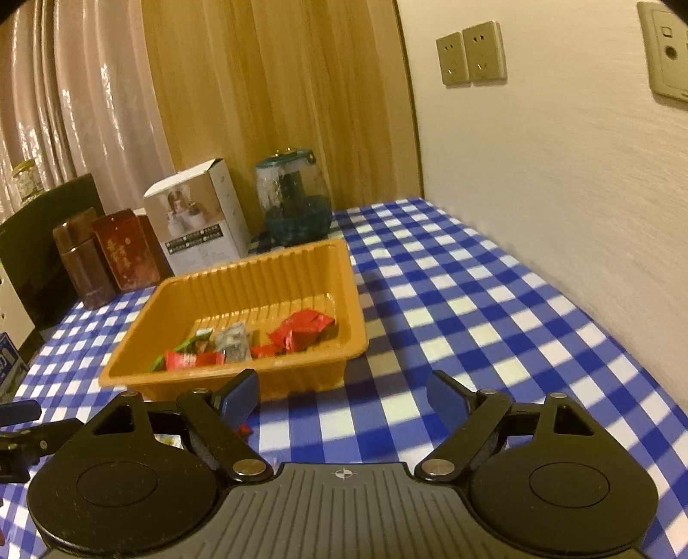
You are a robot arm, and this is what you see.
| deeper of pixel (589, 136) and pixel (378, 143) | pixel (378, 143) |
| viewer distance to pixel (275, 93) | 51.2 centimetres |
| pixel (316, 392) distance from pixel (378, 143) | 52.5 centimetres |
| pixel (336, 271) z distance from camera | 37.9 centimetres |
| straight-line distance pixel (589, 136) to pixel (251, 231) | 61.0 centimetres |
